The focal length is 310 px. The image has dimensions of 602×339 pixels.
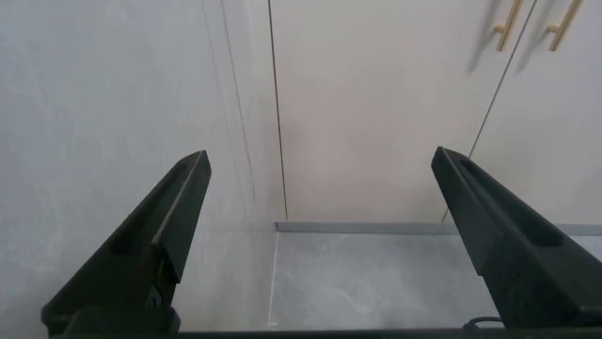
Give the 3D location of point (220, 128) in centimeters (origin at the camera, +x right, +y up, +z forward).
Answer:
(-8.7, 4.9, 33.1)

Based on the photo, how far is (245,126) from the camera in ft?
1.498

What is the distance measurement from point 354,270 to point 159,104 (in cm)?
71.9

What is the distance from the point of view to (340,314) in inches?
28.87

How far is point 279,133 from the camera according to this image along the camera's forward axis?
61.5cm

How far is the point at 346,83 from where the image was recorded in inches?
21.39

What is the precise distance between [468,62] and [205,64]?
0.447 meters

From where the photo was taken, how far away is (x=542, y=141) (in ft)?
2.081

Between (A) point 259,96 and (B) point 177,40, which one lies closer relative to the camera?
(B) point 177,40

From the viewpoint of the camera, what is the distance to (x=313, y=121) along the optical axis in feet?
1.960

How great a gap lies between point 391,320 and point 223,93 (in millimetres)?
655

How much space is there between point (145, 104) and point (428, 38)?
18.02 inches

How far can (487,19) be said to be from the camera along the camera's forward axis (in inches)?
18.30

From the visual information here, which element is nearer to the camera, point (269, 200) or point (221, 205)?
point (221, 205)

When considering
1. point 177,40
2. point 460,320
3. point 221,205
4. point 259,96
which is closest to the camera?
point 177,40

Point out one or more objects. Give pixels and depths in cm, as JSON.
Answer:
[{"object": "grey floor", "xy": [377, 282], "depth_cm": 78.8}]

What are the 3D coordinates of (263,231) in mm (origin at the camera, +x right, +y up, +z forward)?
(-79, -124, 656)

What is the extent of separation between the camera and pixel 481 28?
474 mm
